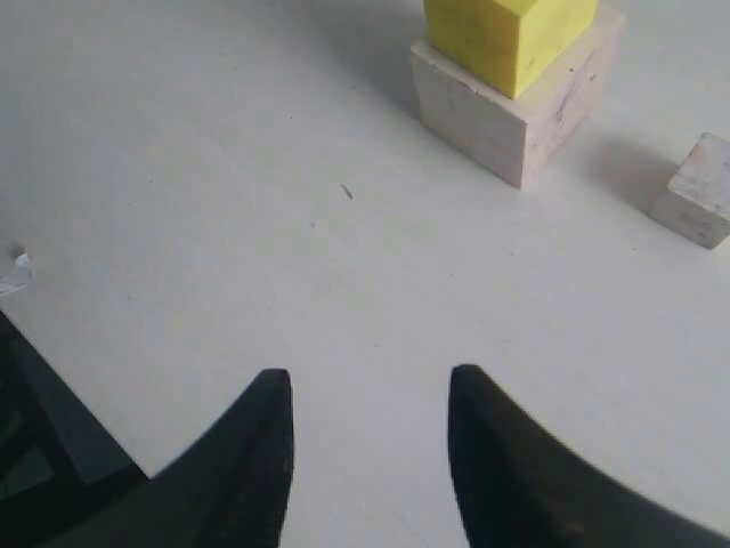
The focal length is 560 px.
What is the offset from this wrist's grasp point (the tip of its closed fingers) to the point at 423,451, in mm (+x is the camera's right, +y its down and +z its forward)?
(32, 78, 195)

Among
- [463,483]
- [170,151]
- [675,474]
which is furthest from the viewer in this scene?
[170,151]

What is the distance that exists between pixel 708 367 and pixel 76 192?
0.436 metres

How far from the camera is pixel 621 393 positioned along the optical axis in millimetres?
302

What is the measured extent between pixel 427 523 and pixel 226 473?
25.8 centimetres

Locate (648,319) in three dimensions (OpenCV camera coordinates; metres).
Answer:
(0.157, 0.037, 0.312)

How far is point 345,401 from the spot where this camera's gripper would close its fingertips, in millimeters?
222

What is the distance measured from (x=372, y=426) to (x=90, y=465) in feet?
0.737

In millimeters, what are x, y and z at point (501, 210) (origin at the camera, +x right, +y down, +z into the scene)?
(87, -26, 352)

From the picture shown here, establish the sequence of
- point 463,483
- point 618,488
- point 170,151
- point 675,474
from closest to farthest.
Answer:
1. point 618,488
2. point 463,483
3. point 675,474
4. point 170,151

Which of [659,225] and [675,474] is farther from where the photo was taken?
[659,225]

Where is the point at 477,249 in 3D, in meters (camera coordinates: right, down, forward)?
(0.071, -0.002, 0.347)

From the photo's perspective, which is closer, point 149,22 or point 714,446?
point 714,446

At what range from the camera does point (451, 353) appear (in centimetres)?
33.0

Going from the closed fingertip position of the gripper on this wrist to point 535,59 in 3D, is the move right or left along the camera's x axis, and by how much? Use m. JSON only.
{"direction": "right", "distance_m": 0.081}

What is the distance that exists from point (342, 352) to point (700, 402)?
19.4 cm

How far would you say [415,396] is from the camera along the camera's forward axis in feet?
1.070

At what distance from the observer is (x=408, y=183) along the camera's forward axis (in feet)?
1.225

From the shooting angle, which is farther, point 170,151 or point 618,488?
point 170,151

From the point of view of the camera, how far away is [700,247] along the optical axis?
0.318 meters

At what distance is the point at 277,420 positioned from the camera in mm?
101

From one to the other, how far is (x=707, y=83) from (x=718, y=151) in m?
0.080

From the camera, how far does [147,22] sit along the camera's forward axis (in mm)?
479

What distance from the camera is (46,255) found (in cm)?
42.2

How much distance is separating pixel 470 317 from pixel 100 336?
0.250 meters

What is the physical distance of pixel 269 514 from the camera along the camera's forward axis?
9.6 cm

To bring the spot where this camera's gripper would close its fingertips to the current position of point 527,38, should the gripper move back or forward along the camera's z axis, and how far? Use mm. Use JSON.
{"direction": "forward", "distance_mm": 130}
